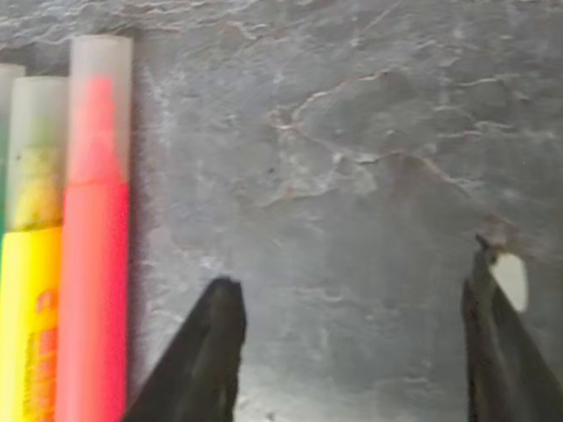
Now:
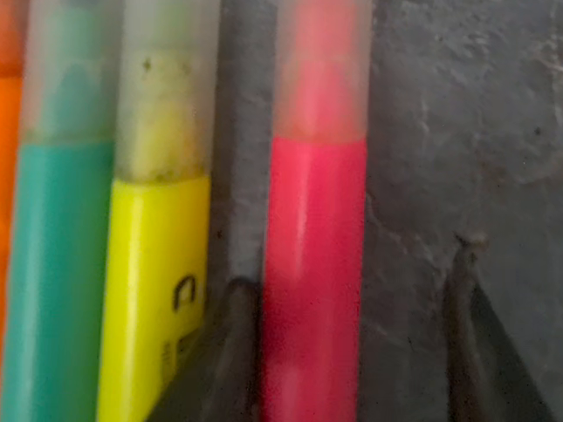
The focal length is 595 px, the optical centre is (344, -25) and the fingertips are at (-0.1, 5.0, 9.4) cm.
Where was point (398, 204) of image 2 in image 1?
[186, 231]
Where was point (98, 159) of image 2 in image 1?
out of view
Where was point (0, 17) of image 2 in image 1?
out of view
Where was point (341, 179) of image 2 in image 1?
[107, 212]
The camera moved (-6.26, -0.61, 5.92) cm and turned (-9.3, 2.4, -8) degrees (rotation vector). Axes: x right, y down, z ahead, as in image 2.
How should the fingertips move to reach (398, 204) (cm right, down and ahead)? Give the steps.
Same point in image 1: (186, 231)
Lens distortion: small
Corrected for the turn = (186, 231) rotated by (9.3, -2.4, 8) degrees = (141, 101)
Shift in x = 141 - 398 = -257 px
Pixels from centre = 141 - 344 = -203 px
Depth = (focal length * move right - pixels from centre * move ahead) / shift = (595 * (-6.26) - (-203) * 5.92) / (-257) = (-3724.7 - (-1201.76)) / (-257) = -2522.94 / (-257) = 9.8 cm
Right of the camera: about 0.9 cm
Down from the camera: about 3.6 cm
Offset = (right, down, depth) - fingertips = (0.9, 3.6, 9.8) - (-0.1, 5.0, 9.4) = (1.0, -1.4, 0.4) cm
Between the fingers? maybe
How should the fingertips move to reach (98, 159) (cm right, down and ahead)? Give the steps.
Same point in image 1: out of view, so can't triangulate
Depth: about 9.1 cm
Right of the camera: about -3.8 cm
Down from the camera: about 2.6 cm
Offset = (right, down, depth) - fingertips = (-3.8, 2.6, 9.1) - (-0.1, 5.0, 9.4) = (-3.7, -2.4, -0.3) cm
Between the fingers? no
